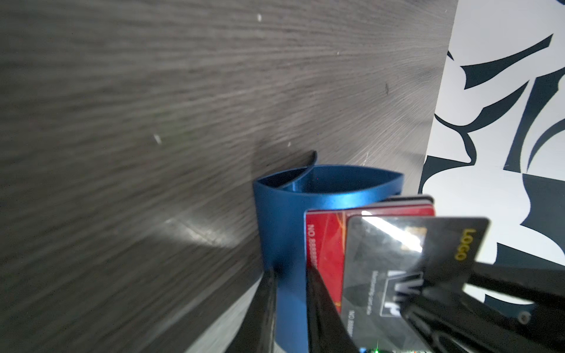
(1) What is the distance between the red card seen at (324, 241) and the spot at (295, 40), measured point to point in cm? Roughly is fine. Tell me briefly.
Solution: The distance from the red card seen at (324, 241) to the spot at (295, 40) is 7 centimetres.
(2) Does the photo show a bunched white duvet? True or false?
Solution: False.
